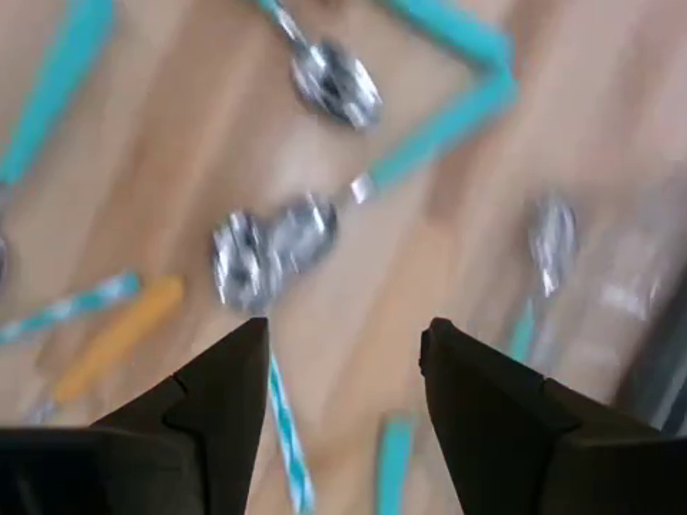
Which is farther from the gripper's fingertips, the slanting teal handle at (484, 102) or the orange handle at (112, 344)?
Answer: the slanting teal handle
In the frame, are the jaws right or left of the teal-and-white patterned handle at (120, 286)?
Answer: right
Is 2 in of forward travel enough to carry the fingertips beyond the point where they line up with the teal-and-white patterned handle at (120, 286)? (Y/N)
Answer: N
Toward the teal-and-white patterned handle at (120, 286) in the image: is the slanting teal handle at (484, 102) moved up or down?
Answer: down
